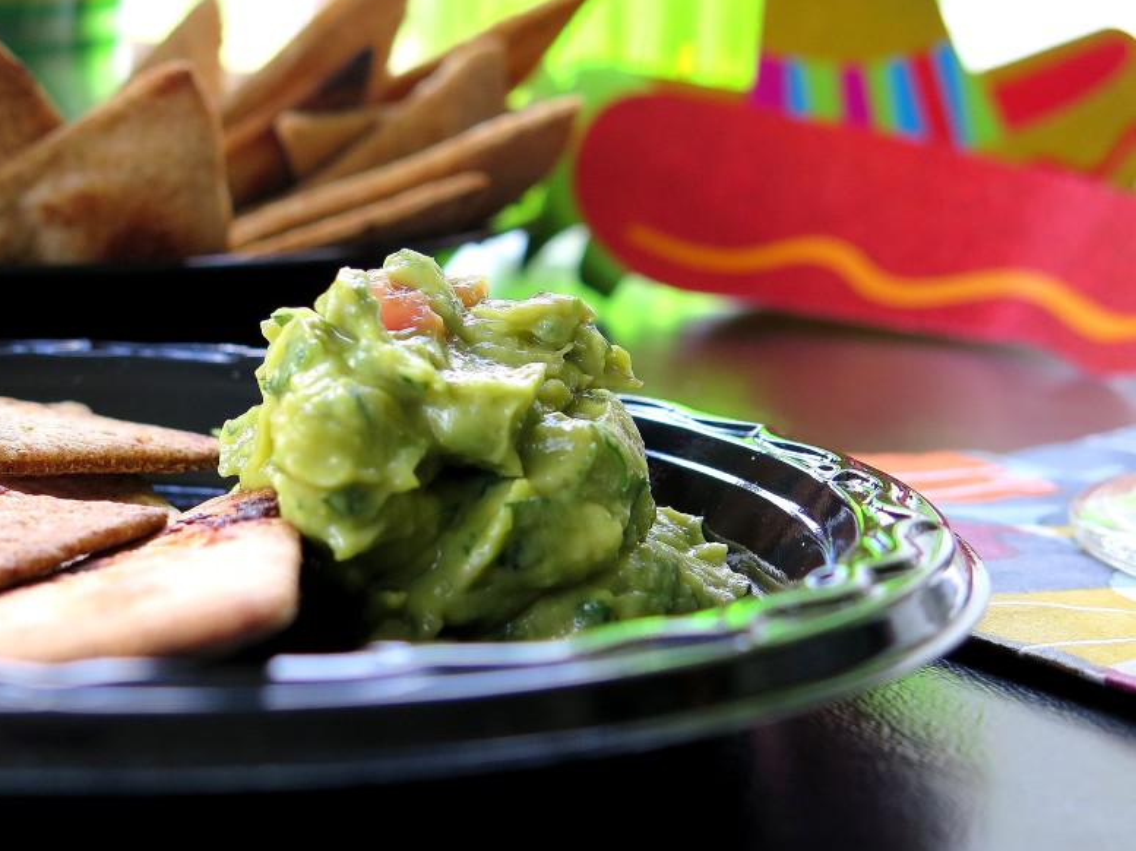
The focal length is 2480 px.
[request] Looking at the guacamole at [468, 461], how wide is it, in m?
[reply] Just about 0.067 meters.
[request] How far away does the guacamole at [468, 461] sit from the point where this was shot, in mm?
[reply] The depth is 308 millimeters.
